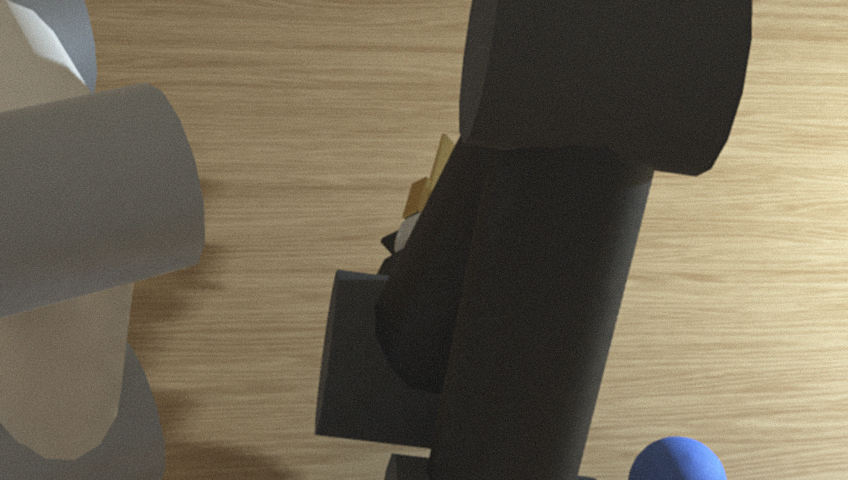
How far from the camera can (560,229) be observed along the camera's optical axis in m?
0.693

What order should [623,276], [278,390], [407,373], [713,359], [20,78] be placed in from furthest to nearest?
[713,359] → [278,390] → [407,373] → [623,276] → [20,78]

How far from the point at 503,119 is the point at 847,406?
1.848 ft

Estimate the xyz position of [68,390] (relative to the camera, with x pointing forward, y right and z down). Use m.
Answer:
(0.660, -0.163, 0.069)

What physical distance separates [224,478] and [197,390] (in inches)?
3.04

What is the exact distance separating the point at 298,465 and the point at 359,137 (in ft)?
1.158

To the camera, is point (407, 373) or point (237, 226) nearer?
point (407, 373)

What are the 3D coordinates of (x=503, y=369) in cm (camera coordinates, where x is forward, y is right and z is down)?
(73.1, 4.0, 6.6)

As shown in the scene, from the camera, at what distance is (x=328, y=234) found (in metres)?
1.148

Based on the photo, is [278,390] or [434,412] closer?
[434,412]

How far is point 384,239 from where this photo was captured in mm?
1068

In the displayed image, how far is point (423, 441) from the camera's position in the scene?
905mm

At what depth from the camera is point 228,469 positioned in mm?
972

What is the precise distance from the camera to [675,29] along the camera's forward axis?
2.120 feet

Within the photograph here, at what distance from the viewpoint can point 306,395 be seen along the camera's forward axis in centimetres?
102.8

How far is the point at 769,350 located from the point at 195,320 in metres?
0.448

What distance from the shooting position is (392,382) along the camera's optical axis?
0.877m

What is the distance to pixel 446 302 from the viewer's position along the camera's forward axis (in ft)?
2.656

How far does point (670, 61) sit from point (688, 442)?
396 millimetres

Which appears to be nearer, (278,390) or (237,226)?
(278,390)

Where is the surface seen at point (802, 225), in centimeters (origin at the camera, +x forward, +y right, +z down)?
(125.4, 32.9, -1.3)

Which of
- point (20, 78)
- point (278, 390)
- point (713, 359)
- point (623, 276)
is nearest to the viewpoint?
point (20, 78)

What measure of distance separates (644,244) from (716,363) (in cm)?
13.2
